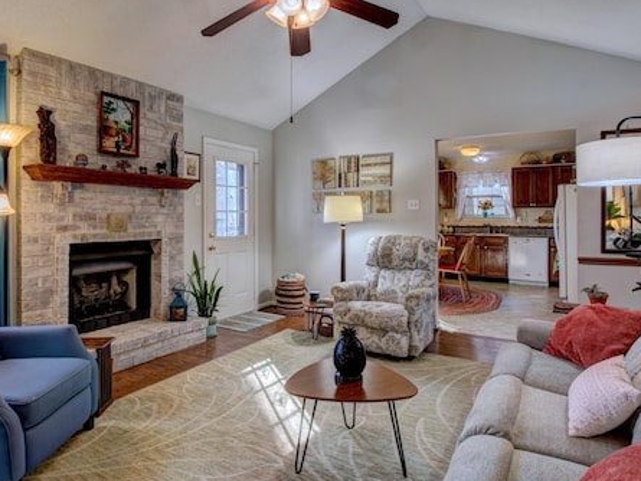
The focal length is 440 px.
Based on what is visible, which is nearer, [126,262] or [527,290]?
[126,262]

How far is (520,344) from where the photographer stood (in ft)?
9.43

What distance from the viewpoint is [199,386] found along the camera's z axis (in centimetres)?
323

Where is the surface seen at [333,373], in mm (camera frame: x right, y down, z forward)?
(65, 719, 2436)

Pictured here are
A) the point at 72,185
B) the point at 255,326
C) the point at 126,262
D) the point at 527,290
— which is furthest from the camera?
the point at 527,290

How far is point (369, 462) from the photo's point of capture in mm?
2290

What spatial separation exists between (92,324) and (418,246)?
3.12 metres

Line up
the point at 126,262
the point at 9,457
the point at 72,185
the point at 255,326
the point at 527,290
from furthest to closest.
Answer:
the point at 527,290, the point at 255,326, the point at 126,262, the point at 72,185, the point at 9,457

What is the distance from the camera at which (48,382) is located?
2.16m

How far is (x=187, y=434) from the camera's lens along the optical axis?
8.35 ft

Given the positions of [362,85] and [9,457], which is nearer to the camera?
[9,457]

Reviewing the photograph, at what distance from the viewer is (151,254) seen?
4384mm

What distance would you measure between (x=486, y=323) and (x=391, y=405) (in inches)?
135

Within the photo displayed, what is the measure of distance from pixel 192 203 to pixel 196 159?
52 centimetres

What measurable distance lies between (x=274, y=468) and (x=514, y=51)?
14.7 ft

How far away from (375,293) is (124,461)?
2793mm

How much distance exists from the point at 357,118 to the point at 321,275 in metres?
2.07

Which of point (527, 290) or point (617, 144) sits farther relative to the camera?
point (527, 290)

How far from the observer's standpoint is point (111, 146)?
3.84 metres

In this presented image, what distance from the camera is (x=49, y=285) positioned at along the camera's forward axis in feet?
11.3

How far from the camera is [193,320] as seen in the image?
4422 millimetres

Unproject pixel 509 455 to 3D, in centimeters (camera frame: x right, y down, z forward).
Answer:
(63, 72, 154)

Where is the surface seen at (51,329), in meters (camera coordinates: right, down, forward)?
(-1.57, 0.51, 2.52)
